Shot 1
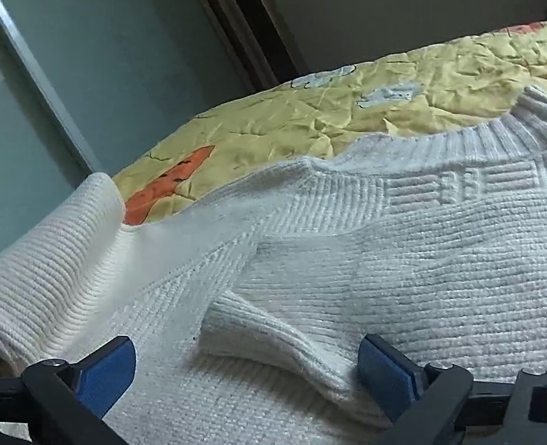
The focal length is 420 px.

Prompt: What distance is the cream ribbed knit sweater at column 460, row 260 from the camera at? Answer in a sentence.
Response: The estimated depth of the cream ribbed knit sweater at column 460, row 260 from the camera is 0.163 m.

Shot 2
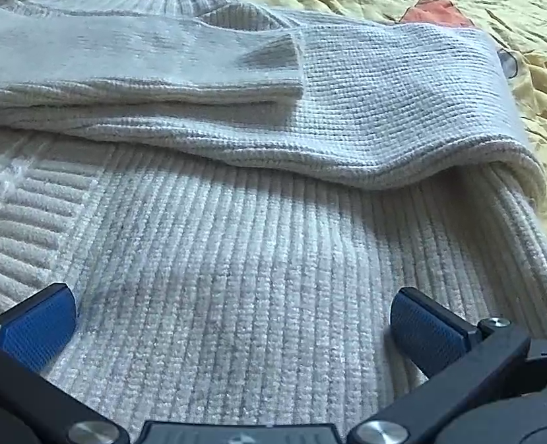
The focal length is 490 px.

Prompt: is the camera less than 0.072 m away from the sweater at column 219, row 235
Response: no

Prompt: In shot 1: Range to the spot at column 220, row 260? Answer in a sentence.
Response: In camera coordinates, the spot at column 220, row 260 has a depth of 0.260 m.

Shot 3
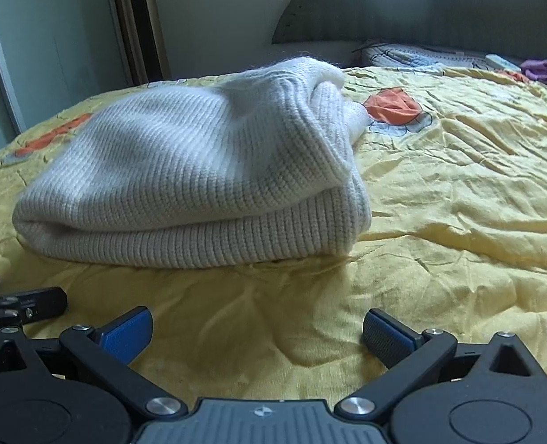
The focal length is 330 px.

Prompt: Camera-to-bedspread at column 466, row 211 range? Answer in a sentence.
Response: From the lens, the bedspread at column 466, row 211 is about 0.223 m away.

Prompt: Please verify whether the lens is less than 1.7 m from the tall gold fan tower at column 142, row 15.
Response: yes

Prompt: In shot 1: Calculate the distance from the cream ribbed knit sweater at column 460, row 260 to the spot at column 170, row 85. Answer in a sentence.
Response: As the crow flies, the cream ribbed knit sweater at column 460, row 260 to the spot at column 170, row 85 is 1.168 m.

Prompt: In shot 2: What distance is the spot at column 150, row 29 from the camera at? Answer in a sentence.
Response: The camera is separated from the spot at column 150, row 29 by 0.267 m.

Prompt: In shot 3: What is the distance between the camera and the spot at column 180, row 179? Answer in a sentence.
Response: The camera's distance to the spot at column 180, row 179 comes out to 0.177 m.

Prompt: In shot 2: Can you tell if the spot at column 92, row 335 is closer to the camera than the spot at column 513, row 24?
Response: yes

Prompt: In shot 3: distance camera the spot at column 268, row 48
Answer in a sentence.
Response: The camera's distance to the spot at column 268, row 48 comes out to 1.412 m.

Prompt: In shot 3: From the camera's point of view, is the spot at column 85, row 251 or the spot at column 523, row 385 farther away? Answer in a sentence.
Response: As for the spot at column 523, row 385 and the spot at column 85, row 251, the farther away is the spot at column 85, row 251.

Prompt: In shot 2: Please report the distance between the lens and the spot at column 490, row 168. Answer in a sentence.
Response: The depth of the spot at column 490, row 168 is 0.178 m.

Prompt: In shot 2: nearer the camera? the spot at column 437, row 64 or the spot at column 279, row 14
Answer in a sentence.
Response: Of the spot at column 437, row 64 and the spot at column 279, row 14, nearest the camera position is the spot at column 437, row 64.

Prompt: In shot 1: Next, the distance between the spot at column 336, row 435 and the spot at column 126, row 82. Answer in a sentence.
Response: The straight-line distance between the spot at column 336, row 435 and the spot at column 126, row 82 is 1.100 m.

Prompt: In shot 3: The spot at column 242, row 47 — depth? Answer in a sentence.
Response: In camera coordinates, the spot at column 242, row 47 has a depth of 1.409 m.

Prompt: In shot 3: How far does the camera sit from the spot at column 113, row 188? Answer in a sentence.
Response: The distance from the camera to the spot at column 113, row 188 is 0.190 m.

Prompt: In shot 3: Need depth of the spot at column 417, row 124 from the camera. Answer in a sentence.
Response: From the look of it, the spot at column 417, row 124 is 0.356 m from the camera.

